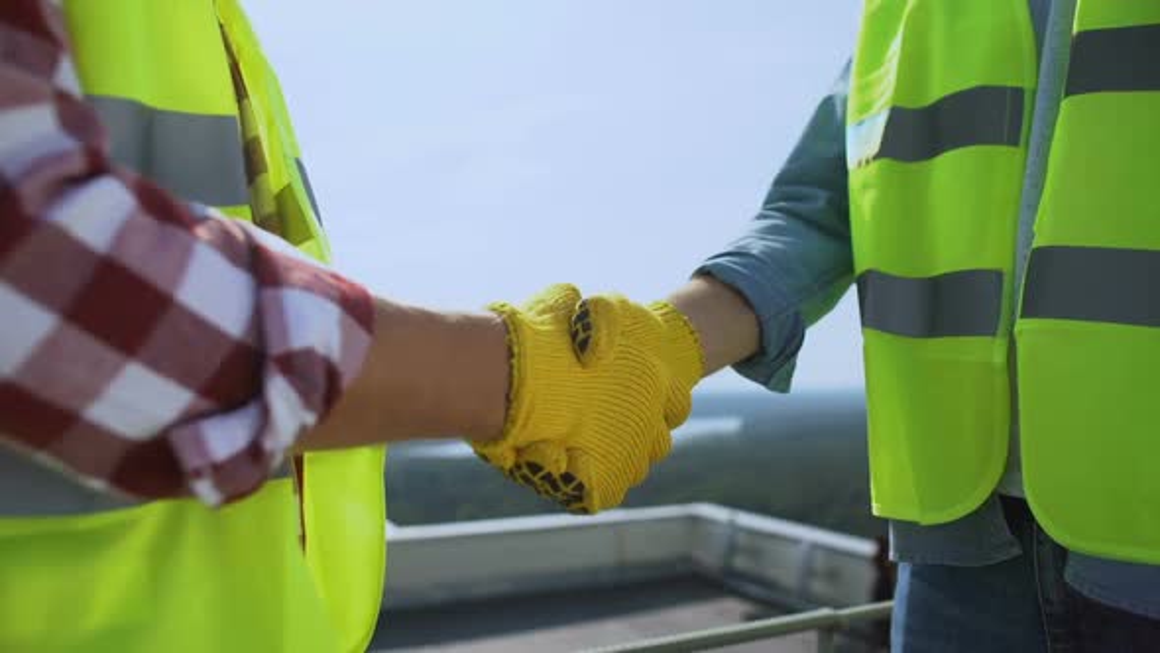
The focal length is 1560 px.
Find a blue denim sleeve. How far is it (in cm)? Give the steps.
Pixel: (795, 244)
Edges: (759, 382), (846, 67)
Apparent size = √((846 - 759)² + (382 - 67)²) = 327 px
True size ≈ 26.1 cm
Distance from the camera = focal length · true size / apparent size = 1560 · 26.1 / 327 = 124.5 cm
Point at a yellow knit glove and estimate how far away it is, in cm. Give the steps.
Pixel: (592, 394)
Edges: (543, 494), (636, 303)
Apparent size = √((636 - 543)² + (494 - 303)²) = 212 px
True size ≈ 13.1 cm
Distance from the camera = focal length · true size / apparent size = 1560 · 13.1 / 212 = 96.4 cm
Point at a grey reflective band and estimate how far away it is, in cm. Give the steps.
Pixel: (940, 126)
Edges: (852, 144), (1021, 109)
Apparent size = √((1021 - 852)² + (144 - 109)²) = 173 px
True size ≈ 12.7 cm
Distance from the camera = focal length · true size / apparent size = 1560 · 12.7 / 173 = 114.5 cm
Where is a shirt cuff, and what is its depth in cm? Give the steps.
Pixel: (767, 317)
Edges: (734, 252), (789, 390)
Apparent size = √((789 - 734)² + (390 - 252)²) = 149 px
True size ≈ 11.5 cm
Distance from the camera = focal length · true size / apparent size = 1560 · 11.5 / 149 = 120.4 cm
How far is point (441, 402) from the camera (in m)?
0.868
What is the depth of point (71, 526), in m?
0.839
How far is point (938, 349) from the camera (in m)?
1.147
